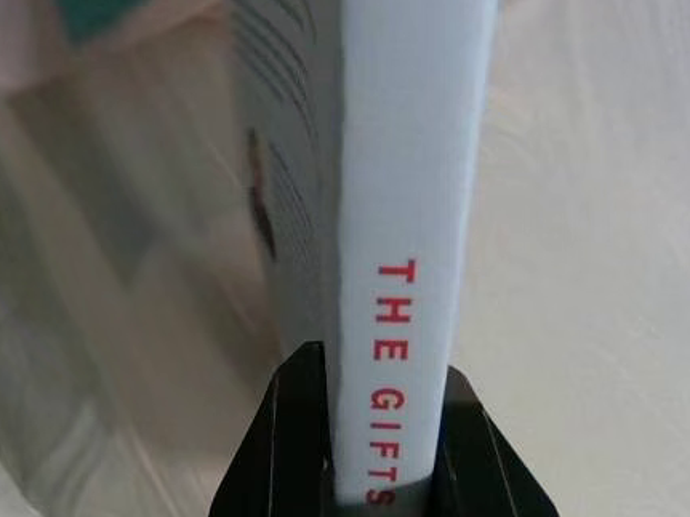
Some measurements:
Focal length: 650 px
Q1. From where this photo was taken, how far away is the paperback book @ <410, 144>?
A1. 5.8 centimeters.

Q2. What is the distance between the camera and the spot at <364, 375>?
A2. 6.6 centimeters.

Q3. The spot at <433, 111> from the paperback book @ <410, 144>, distance?
A3. 0.3 centimeters.

Q4. How far does the spot at <372, 316> lie from the point of view of this shot?
A4. 6.3 centimeters.

Q5. Say the depth of the spot at <620, 210>.
A5. 36.4 centimeters.

Q6. Compute the depth of the spot at <433, 111> in camera coordinates.
A6. 5.7 centimeters.

Q7. Depth to the spot at <498, 440>, please.
A7. 7.6 centimeters.

